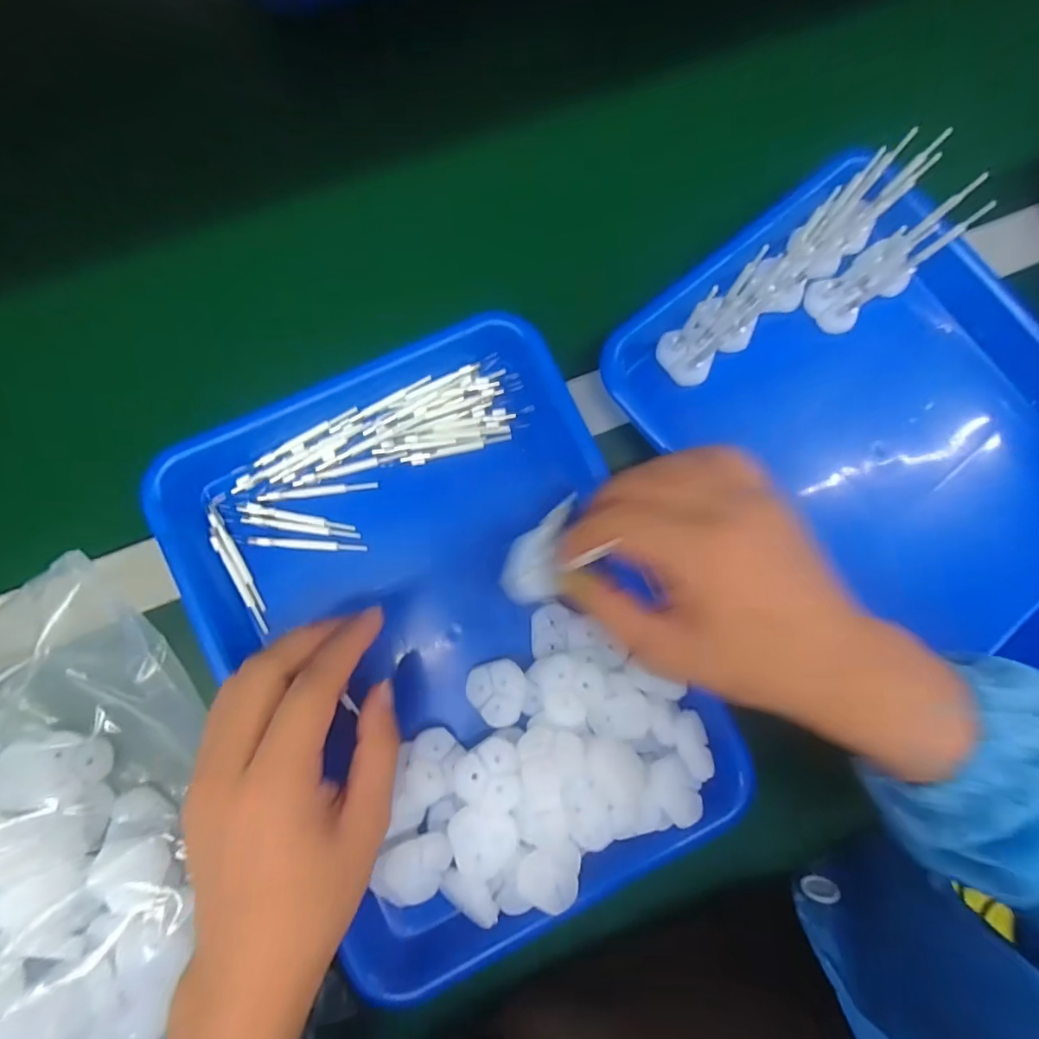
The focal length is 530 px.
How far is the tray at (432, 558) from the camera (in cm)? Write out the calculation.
Endpoints: (319, 385), (580, 910)
True size ≈ 35.7 cm
Size in pixels = √((580 - 319)² + (910 - 385)²) = 586 px
Depth = focal length · true size / size in pixels = 530 · 35.7 / 586 = 32.3 cm
